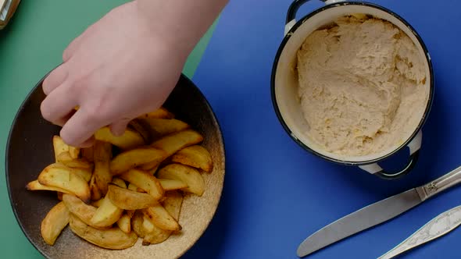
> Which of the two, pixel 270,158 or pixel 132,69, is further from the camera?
pixel 270,158
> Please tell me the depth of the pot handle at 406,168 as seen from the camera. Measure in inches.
36.0 inches
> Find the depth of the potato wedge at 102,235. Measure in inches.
37.3 inches
